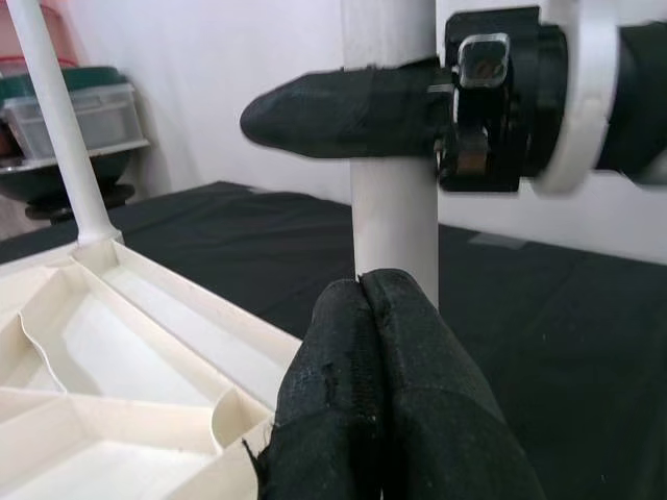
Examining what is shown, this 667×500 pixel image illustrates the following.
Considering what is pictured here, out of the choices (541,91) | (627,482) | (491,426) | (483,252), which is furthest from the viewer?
(483,252)

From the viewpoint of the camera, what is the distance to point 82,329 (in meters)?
0.345

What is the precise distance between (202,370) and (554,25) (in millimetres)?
241

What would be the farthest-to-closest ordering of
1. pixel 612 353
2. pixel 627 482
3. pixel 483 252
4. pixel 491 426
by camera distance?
pixel 483 252
pixel 612 353
pixel 627 482
pixel 491 426

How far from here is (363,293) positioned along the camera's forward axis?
89 millimetres

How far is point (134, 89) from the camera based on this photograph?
1.124 m

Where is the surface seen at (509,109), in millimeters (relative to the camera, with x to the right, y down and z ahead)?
(52, -46, 131)

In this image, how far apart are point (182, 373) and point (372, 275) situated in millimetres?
222

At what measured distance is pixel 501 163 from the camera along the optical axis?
14.1cm

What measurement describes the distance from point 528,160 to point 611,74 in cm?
3.1

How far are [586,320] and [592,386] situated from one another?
3.35 inches

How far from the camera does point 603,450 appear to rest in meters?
0.234

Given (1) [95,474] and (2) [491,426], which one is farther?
(1) [95,474]

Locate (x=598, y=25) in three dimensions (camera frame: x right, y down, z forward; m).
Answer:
(0.073, -0.067, 0.121)

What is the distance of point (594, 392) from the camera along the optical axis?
27.3 cm

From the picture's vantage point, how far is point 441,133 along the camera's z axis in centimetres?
13.7

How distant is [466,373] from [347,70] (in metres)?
0.113

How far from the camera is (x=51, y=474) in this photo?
0.227 m

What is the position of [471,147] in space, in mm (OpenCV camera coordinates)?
(42, -36, 136)

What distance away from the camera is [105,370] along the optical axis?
29.0 centimetres

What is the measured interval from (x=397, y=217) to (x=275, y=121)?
5.5 centimetres

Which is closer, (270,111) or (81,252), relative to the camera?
(270,111)

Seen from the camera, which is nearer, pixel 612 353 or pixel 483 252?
pixel 612 353
